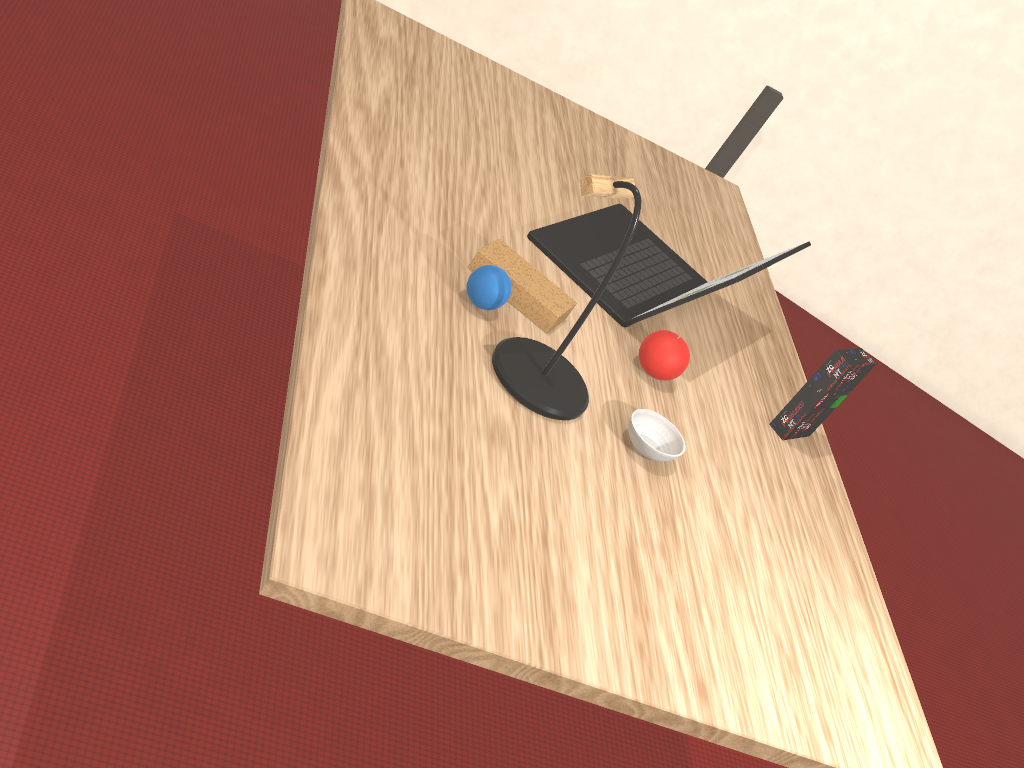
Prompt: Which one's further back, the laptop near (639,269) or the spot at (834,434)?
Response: the spot at (834,434)

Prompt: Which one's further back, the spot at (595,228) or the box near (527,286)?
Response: the spot at (595,228)

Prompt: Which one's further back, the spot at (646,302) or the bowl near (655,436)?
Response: the spot at (646,302)

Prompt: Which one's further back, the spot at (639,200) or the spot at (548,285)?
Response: the spot at (548,285)

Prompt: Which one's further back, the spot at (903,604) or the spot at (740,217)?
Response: the spot at (903,604)

